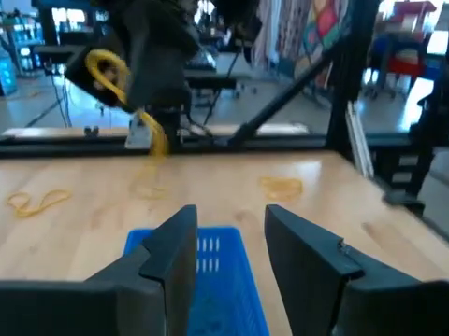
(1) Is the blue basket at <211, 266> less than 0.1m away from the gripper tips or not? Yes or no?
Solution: no
